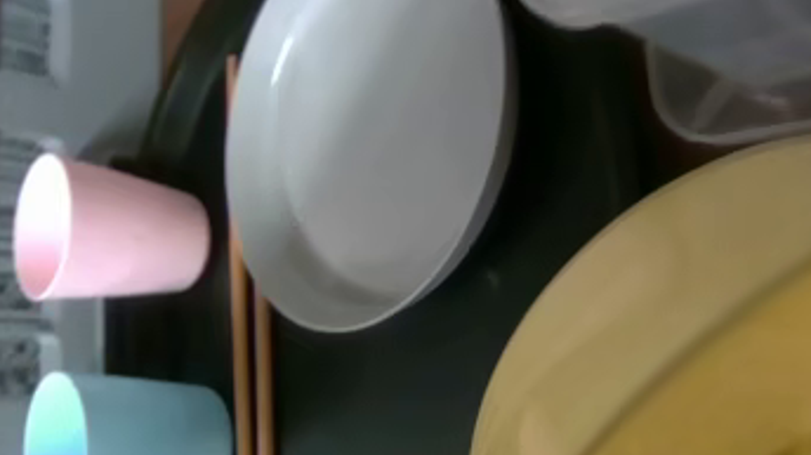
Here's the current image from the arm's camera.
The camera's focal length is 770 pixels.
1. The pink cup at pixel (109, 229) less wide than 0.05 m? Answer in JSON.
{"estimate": false}
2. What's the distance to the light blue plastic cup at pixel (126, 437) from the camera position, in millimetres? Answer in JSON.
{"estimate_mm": 366}
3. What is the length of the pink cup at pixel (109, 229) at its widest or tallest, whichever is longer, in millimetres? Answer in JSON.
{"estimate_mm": 104}
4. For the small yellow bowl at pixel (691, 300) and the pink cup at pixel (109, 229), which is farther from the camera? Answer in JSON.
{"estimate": "pink cup"}
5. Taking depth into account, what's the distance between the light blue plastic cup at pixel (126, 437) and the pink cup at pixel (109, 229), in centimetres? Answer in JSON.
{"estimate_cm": 10.4}
